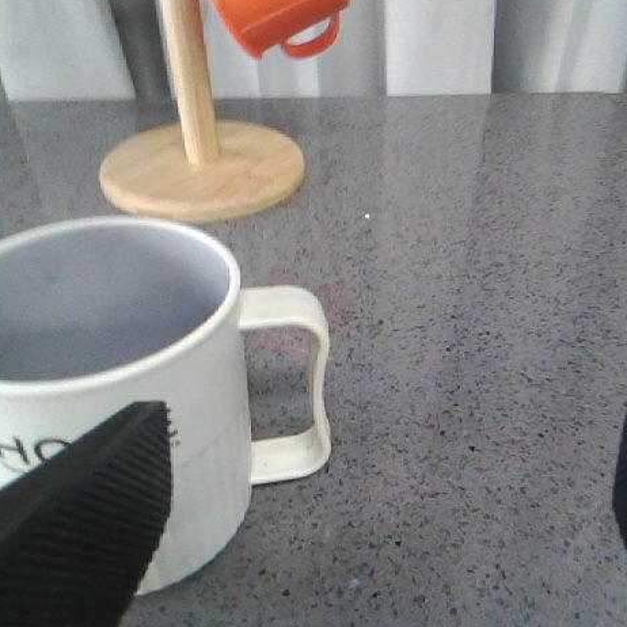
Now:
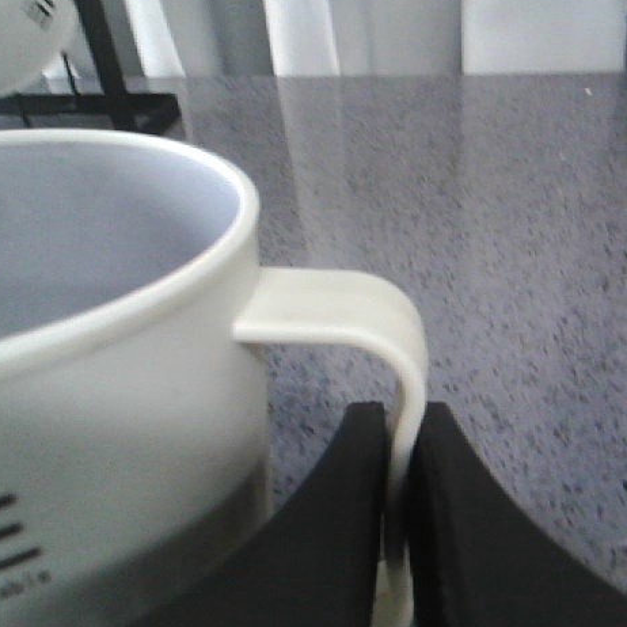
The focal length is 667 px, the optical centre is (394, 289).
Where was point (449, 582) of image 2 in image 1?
on the gripper
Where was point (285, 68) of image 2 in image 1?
out of view
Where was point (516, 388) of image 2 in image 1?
out of view
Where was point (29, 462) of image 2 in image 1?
out of view
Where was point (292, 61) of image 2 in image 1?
out of view
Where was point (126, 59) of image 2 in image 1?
out of view
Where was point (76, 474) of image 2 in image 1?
out of view
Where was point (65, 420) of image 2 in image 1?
out of view
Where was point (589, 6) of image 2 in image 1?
[87, 50]
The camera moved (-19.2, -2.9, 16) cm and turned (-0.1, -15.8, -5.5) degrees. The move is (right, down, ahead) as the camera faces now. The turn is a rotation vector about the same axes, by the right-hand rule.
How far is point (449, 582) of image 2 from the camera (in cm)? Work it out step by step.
Match in image 1: it moves with the camera, so can't triangulate
Estimated depth ≈ 6.5 cm
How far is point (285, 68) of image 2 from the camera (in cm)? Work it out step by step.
Match in image 1: out of view, so can't triangulate
Estimated depth ≈ 47.3 cm
